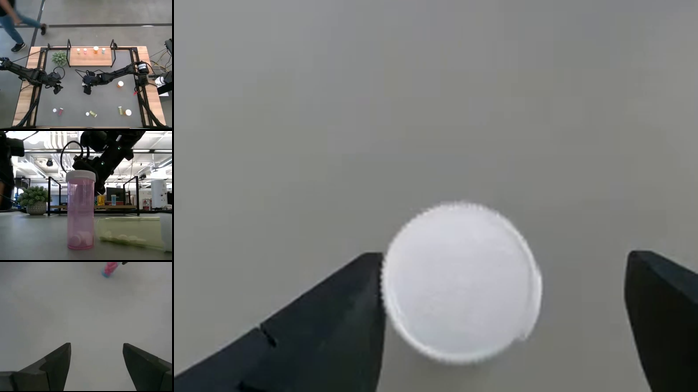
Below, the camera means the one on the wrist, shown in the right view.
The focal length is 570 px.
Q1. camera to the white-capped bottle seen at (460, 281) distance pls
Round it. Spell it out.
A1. Ten centimetres.

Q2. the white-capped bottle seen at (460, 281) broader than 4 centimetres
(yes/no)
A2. No.

